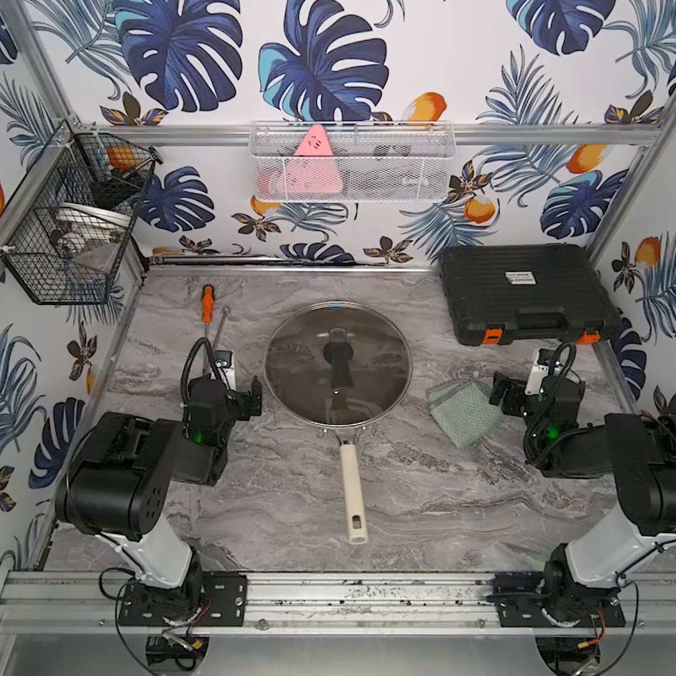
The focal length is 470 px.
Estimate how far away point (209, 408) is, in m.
0.733
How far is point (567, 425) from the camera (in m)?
0.761
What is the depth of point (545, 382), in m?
0.779
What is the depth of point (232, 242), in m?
1.246
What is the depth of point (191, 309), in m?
1.172
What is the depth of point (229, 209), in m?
1.135
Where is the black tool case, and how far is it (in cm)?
(538, 289), 111.0 cm
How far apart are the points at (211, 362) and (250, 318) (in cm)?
34.3
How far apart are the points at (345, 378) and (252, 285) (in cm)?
48.8
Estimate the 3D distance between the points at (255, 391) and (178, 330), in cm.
33.1
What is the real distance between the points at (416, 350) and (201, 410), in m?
0.535
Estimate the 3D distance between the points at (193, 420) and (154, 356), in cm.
38.1
